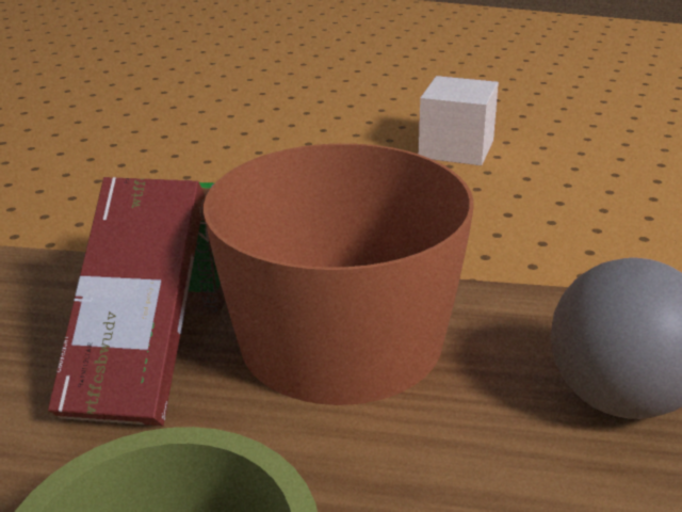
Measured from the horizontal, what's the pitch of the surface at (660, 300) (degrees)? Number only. 26
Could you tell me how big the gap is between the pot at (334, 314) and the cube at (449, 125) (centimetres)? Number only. 15.1
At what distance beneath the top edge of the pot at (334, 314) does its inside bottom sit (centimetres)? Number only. 6.8
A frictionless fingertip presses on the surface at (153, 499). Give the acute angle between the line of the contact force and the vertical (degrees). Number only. 90
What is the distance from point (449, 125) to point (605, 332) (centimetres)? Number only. 26.0
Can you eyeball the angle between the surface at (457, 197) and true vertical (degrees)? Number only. 5
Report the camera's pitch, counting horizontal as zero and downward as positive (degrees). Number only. 31
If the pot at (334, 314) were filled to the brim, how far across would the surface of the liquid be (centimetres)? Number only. 11.0
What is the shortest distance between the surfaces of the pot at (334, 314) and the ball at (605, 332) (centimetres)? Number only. 4.1
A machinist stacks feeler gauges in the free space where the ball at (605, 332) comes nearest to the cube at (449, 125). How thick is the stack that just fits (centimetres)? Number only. 20.0
